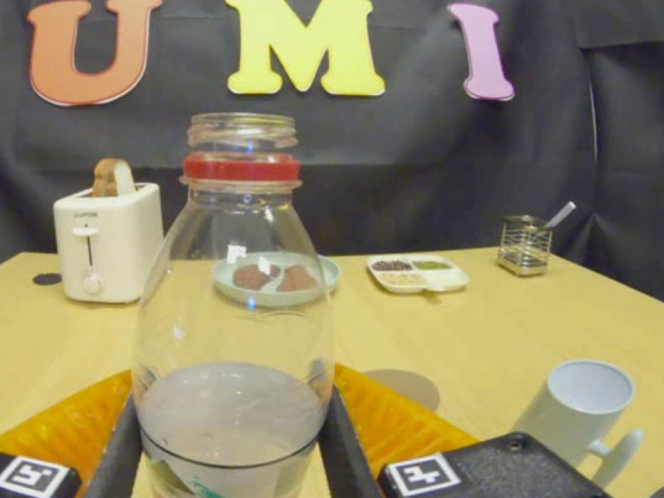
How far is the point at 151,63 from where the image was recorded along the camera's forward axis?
690 mm

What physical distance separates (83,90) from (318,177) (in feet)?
1.776

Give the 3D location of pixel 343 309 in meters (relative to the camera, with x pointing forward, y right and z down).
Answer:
(0.539, 0.017, 0.092)

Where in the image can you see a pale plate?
(330, 273)

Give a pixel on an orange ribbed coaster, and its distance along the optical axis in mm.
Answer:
[55,436], 80 mm

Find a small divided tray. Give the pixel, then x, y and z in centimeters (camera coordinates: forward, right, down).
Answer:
(418, 272), at (67.4, 14.7, 4.6)

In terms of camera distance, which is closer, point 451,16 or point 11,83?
point 11,83

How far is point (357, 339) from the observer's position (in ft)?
1.497

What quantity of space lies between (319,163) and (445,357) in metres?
0.546

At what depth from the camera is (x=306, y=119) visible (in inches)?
31.64

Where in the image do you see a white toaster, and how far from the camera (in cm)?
(106, 245), 46.5 cm

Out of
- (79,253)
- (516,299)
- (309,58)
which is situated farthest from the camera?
(309,58)

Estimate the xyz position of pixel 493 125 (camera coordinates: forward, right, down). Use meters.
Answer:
(0.932, 0.429, -0.338)

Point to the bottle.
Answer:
[233,349]

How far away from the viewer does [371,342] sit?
44.8cm

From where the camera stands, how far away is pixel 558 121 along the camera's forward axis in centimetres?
98.4

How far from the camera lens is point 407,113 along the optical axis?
0.862m

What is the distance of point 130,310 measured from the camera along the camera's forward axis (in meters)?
0.481

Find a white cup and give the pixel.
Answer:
[583,412]

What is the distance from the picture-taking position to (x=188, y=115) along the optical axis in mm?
732

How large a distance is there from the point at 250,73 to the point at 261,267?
789 mm

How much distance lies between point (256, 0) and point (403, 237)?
0.699 m

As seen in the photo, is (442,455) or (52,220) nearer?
(442,455)
